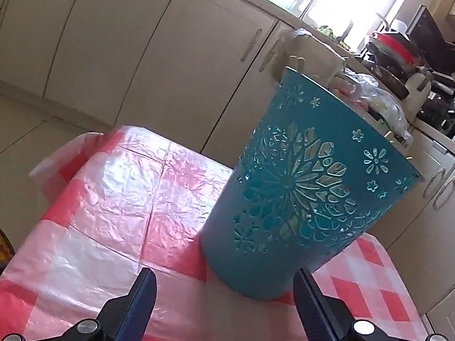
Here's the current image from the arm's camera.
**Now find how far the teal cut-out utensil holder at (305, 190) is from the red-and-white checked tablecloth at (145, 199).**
Between the red-and-white checked tablecloth at (145, 199) and the teal cut-out utensil holder at (305, 190), the distance is 14.4 centimetres.

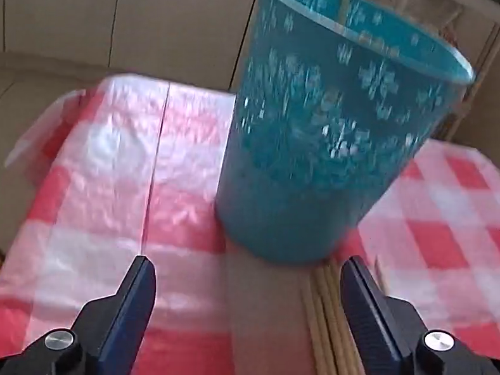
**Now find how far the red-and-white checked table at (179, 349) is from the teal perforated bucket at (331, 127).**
Between the teal perforated bucket at (331, 127) and the red-and-white checked table at (179, 349), the distance is 13.7 centimetres.

